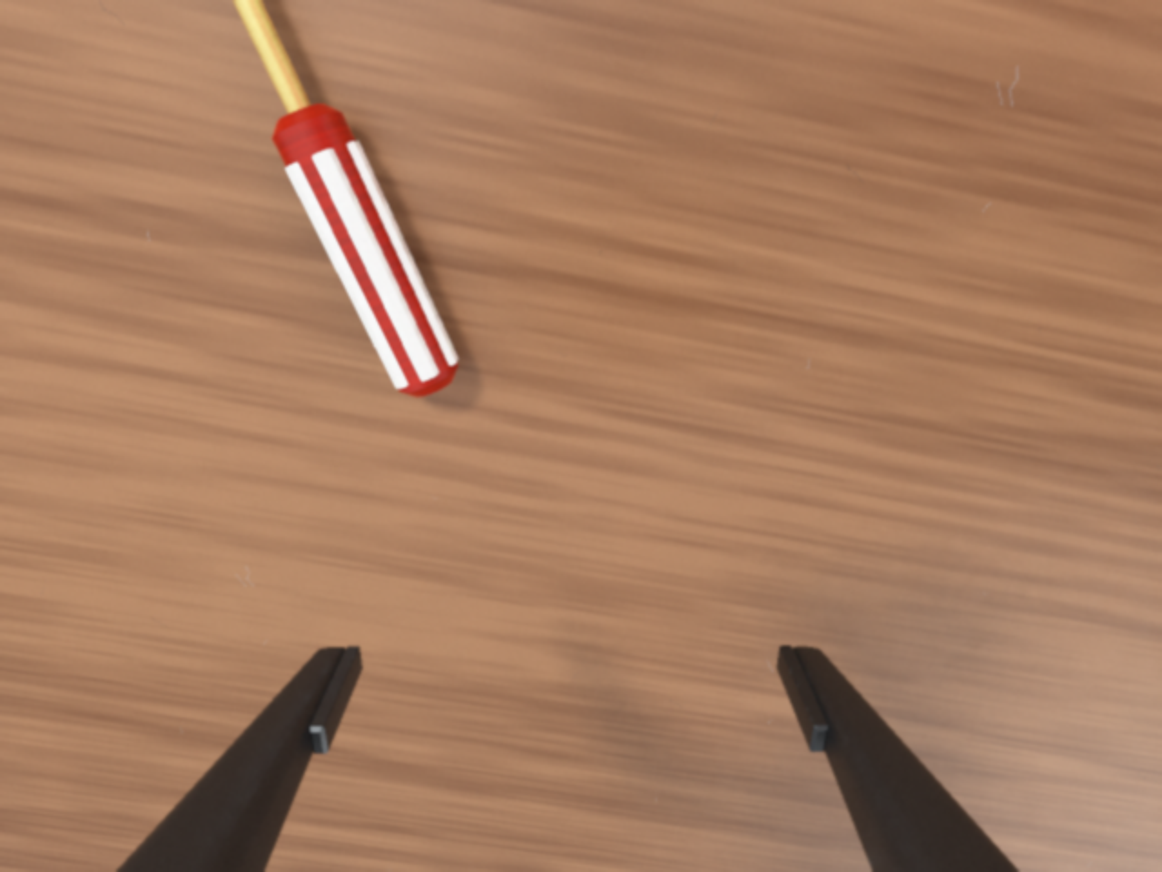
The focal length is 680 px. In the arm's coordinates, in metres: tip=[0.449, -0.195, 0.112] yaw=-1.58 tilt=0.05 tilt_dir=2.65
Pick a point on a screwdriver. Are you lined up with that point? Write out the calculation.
Screwdriver: at (354, 224)
Where the gripper would land: (578, 444)
Gap right in the image ~ -0.054 m
Gap up in the image ~ 0.066 m
Image right, in the arm's axes = (cos(yaw), sin(yaw)) = (cos(-1.58), sin(-1.58)) = (-0.009, -1.000)
Image up, in the arm's axes = (-sin(yaw), cos(yaw)) = (1.000, -0.009)
Move = gap right * image right + gap up * image up = -0.054 * (-0.009, -1.000) + 0.066 * (1.000, -0.009) = (0.066, 0.053) m
Goal = tip + move = (0.449, -0.195) + (0.066, 0.053) = (0.515, -0.142) m
Length of the move = sqrt(0.066**2 + 0.053**2) = 0.085 m
Lined up (within 0.02 m)? 0.085 >= 0.02, so no
